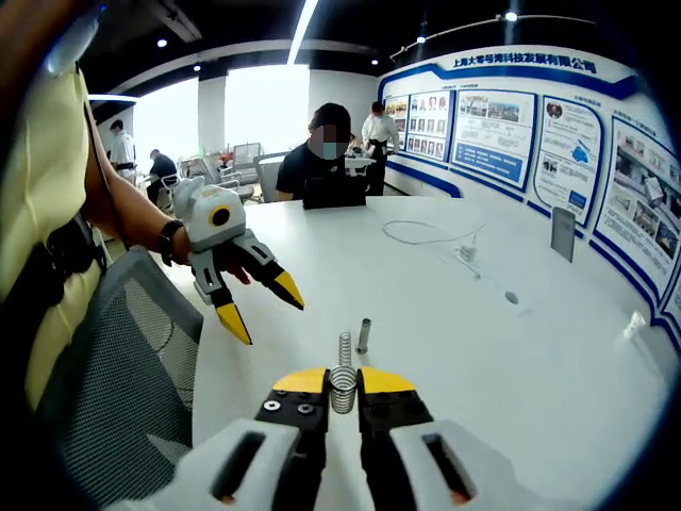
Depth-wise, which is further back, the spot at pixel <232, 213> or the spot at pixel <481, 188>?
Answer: the spot at pixel <481, 188>
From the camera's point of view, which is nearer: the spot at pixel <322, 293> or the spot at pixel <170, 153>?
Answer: the spot at pixel <322, 293>
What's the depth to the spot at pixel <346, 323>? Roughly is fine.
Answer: 33 cm
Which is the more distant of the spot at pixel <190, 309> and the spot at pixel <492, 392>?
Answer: the spot at pixel <190, 309>
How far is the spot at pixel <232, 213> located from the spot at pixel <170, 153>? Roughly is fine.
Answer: 488 cm
